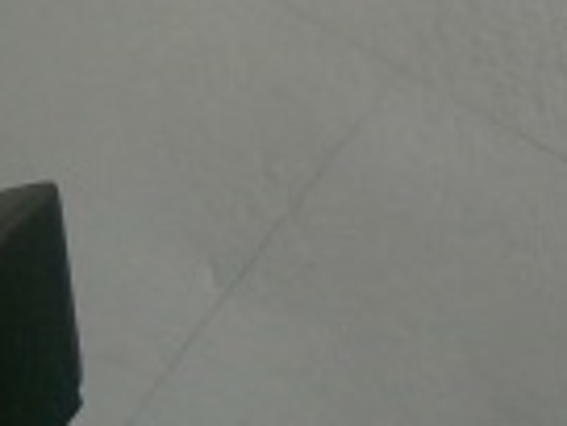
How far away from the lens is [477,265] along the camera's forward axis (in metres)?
0.18

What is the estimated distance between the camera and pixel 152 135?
209mm

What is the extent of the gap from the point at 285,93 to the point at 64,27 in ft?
0.20

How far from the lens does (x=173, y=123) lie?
0.686 ft

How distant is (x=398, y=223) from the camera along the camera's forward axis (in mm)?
186

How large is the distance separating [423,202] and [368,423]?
4.6cm

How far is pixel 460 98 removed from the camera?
193 mm

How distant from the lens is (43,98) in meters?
0.22

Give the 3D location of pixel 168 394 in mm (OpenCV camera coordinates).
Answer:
(-21, 35, 186)

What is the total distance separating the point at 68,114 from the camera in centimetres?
21.7

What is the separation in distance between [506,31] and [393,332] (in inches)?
2.83

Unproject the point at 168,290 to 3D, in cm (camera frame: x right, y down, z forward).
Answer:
(-2.2, 1.6, 19.4)

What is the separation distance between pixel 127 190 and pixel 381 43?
6.5cm

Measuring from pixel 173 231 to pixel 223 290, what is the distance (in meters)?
0.02

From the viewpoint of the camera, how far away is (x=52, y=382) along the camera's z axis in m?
0.09

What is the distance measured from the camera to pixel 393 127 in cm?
19.5

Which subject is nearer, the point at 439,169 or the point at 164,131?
the point at 439,169

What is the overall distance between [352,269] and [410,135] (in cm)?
3.2

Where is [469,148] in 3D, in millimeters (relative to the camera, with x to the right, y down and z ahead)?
(39, -14, 188)
